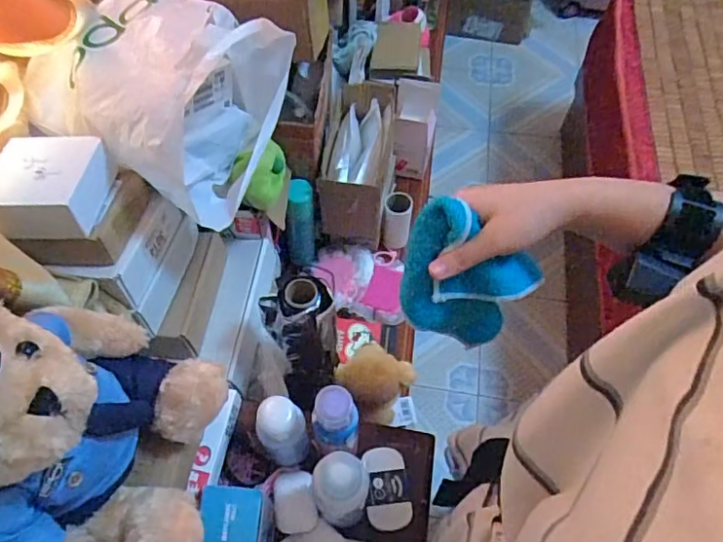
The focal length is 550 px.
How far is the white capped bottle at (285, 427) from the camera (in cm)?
56.5
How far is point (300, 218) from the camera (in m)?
0.821
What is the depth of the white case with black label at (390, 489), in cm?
57.6
